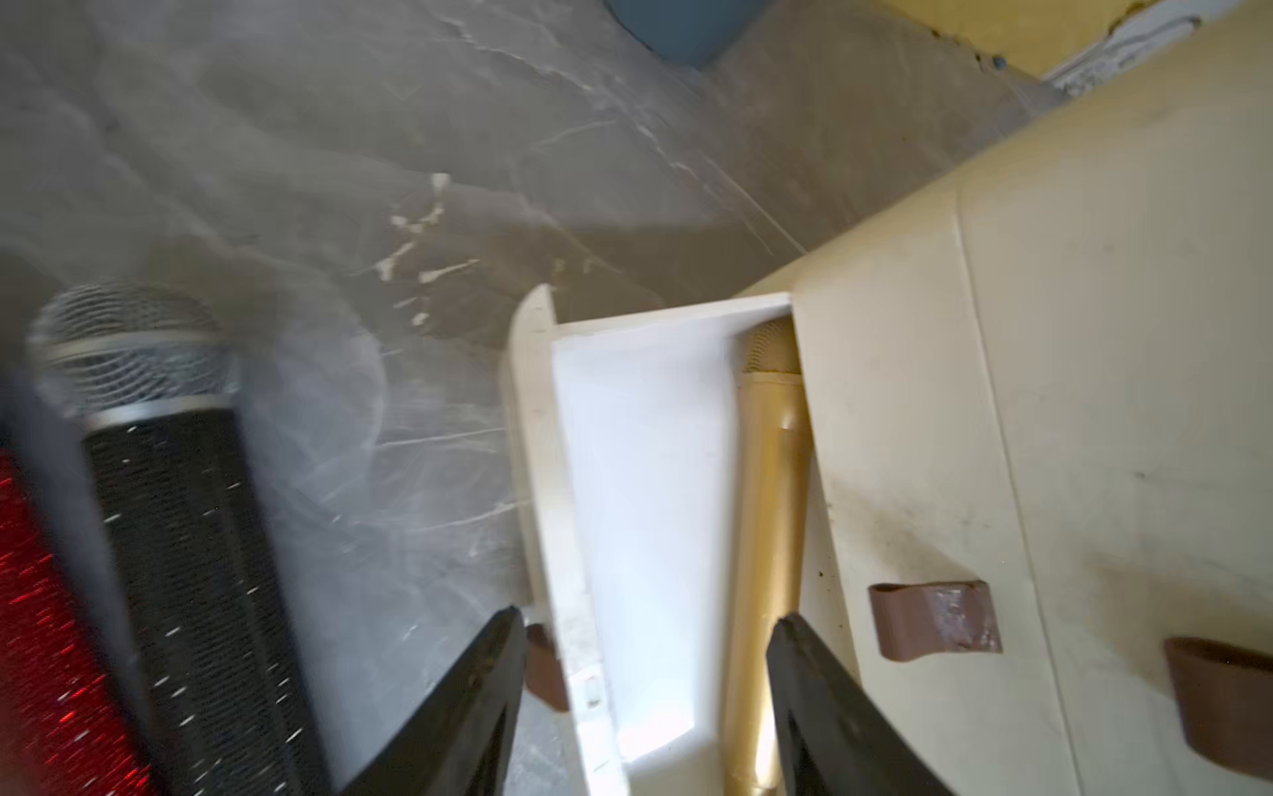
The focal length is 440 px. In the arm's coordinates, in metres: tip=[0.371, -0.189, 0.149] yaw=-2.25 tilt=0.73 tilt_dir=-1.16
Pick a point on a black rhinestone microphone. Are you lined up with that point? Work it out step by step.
Black rhinestone microphone: at (130, 352)
Where the gripper would land if it went straight down: (570, 572)
Gap right in the picture ~ -0.135 m
Gap up in the picture ~ 0.067 m
Picture right, in the arm's axes = (cos(yaw), sin(yaw)) = (cos(-2.25), sin(-2.25)) = (-0.628, -0.778)
Picture up, in the arm's axes = (-sin(yaw), cos(yaw)) = (0.778, -0.628)
Move = gap right * picture right + gap up * picture up = -0.135 * (-0.628, -0.778) + 0.067 * (0.778, -0.628) = (0.137, 0.063) m
New position = tip + move = (0.371, -0.189) + (0.137, 0.063) = (0.508, -0.126) m
Distance to move = sqrt(0.137**2 + 0.063**2) = 0.151 m
Lined up (within 0.02 m)? 0.151 >= 0.02, so no
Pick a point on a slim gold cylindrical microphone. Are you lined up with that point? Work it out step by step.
Slim gold cylindrical microphone: at (771, 391)
Where the gripper would land if it went straight down: (570, 572)
Gap right in the picture ~ 0.111 m
Gap up in the picture ~ 0.070 m
Picture right, in the arm's axes = (cos(yaw), sin(yaw)) = (cos(-2.25), sin(-2.25)) = (-0.628, -0.778)
Picture up, in the arm's axes = (-sin(yaw), cos(yaw)) = (0.778, -0.628)
Move = gap right * picture right + gap up * picture up = 0.111 * (-0.628, -0.778) + 0.070 * (0.778, -0.628) = (-0.015, -0.130) m
New position = tip + move = (0.371, -0.189) + (-0.015, -0.130) = (0.356, -0.319) m
Distance to move = sqrt((-0.015)**2 + (-0.130)**2) = 0.131 m
Lined up (within 0.02 m)? 0.131 >= 0.02, so no
